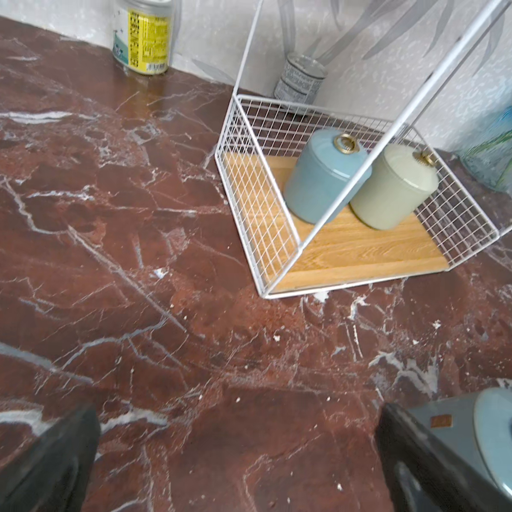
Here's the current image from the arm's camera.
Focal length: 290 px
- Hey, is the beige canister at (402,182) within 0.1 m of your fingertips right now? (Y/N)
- N
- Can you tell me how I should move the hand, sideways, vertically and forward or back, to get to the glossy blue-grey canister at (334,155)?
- 0.099 m to the right; 0.041 m up; 0.239 m forward
